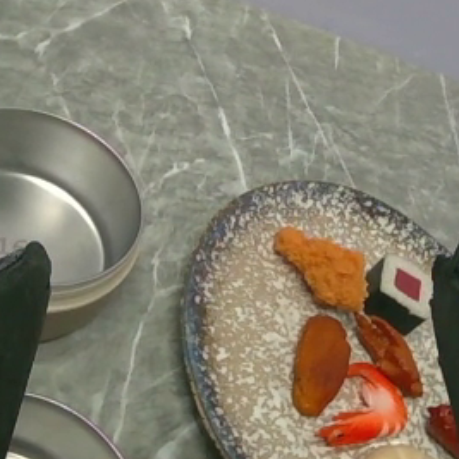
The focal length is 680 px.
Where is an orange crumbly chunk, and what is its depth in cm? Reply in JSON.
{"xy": [332, 269], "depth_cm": 42.5}
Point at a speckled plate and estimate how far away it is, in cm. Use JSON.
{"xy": [244, 301], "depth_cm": 40.6}
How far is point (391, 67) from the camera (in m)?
0.73
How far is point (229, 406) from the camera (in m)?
0.35
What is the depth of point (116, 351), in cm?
35.3
